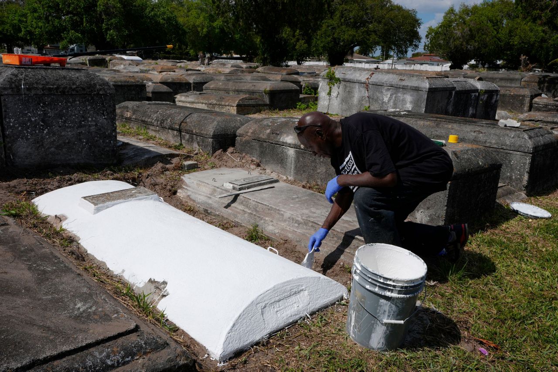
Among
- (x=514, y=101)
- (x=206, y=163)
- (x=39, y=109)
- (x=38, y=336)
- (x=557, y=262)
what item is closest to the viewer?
(x=38, y=336)

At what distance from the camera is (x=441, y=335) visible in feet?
8.07

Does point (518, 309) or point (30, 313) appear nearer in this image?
point (30, 313)

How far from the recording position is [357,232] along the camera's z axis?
329 cm

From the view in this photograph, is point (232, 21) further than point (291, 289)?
Yes

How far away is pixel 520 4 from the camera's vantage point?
49.6ft

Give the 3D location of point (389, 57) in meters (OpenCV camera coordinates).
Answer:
(20.48, -23.97, 78.31)

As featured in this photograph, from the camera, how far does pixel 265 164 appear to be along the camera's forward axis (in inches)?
203

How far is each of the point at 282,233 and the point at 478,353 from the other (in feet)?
5.76

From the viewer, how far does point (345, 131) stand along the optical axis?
2594 mm

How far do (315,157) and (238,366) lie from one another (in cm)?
280

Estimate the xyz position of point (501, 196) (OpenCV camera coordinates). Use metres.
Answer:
(2.50, 0.12, 4.72)

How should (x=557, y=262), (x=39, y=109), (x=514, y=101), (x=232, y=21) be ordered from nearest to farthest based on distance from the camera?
(x=557, y=262) < (x=39, y=109) < (x=514, y=101) < (x=232, y=21)

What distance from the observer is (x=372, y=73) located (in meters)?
8.25

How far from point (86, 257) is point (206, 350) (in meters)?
1.34

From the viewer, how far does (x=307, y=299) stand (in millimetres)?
2559

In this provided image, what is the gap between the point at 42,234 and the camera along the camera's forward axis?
321 centimetres

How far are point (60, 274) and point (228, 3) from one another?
920 inches

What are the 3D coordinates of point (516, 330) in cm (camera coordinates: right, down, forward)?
(141, 86, 250)

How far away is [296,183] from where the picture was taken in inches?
187

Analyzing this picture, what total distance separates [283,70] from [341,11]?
21.2 metres

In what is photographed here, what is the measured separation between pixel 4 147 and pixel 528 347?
15.8ft

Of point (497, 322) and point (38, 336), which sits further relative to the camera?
point (497, 322)
